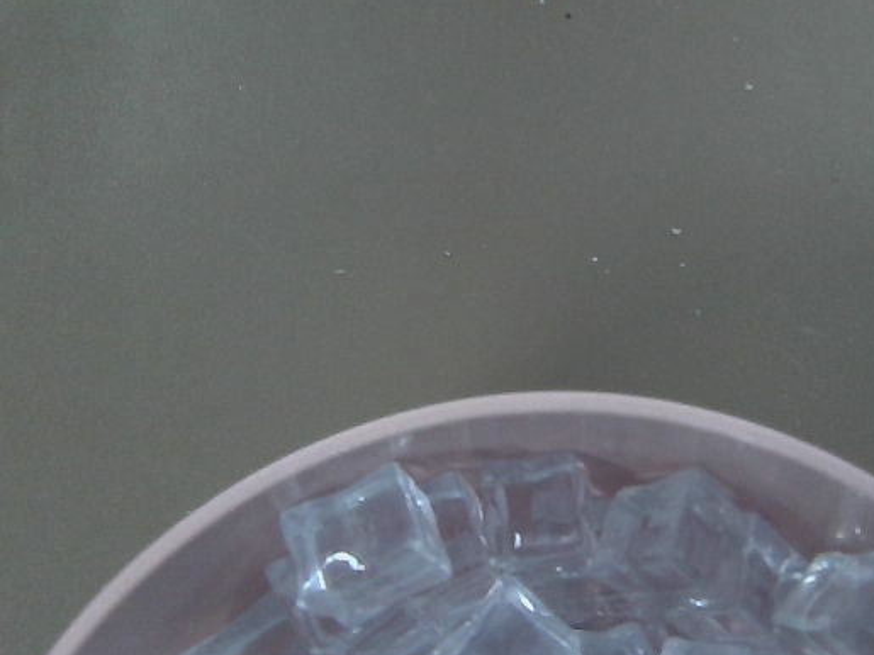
Operator: Measure the width of the ice at (367, 550) from the image. In meters, please.
Robot: 0.027 m.
Operator: depth from camera for the ice at (367, 550)
In meters, please.
Robot: 0.148 m.
